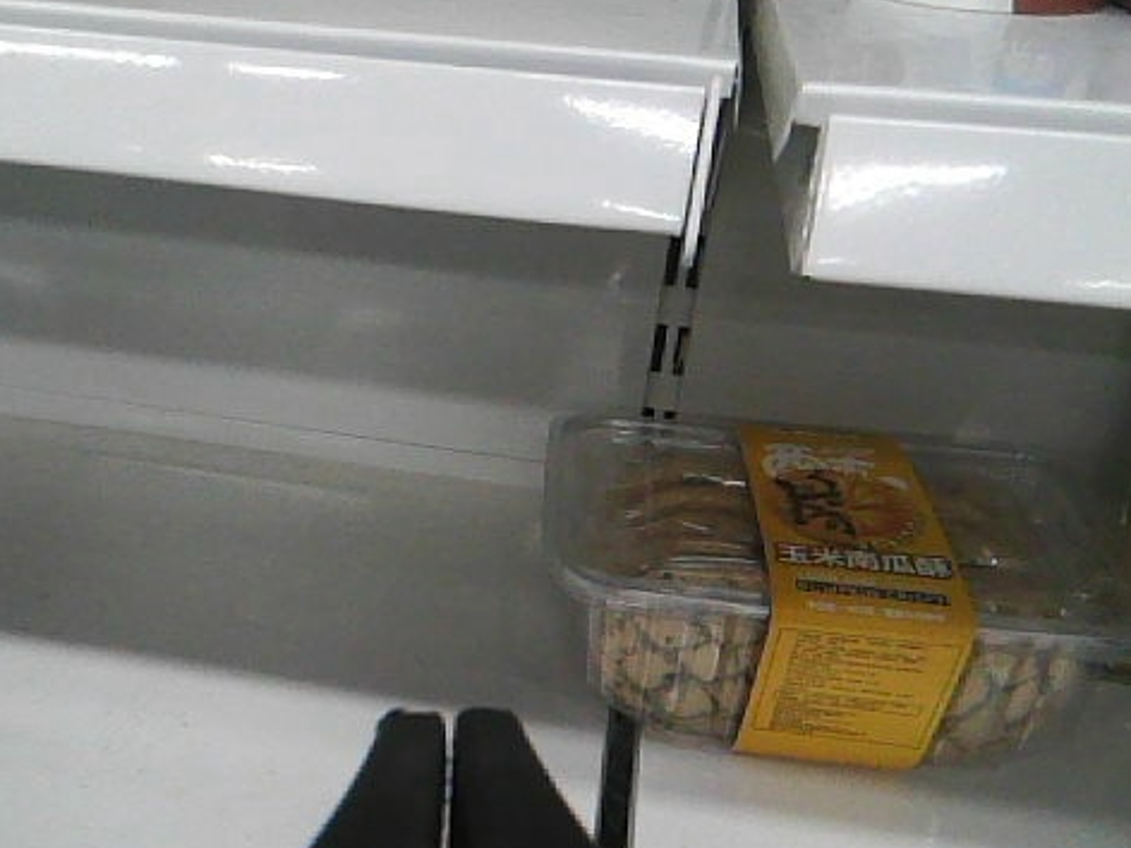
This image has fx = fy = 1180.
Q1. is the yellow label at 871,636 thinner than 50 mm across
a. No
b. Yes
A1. a.

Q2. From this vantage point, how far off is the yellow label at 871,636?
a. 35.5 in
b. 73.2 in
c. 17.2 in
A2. c.

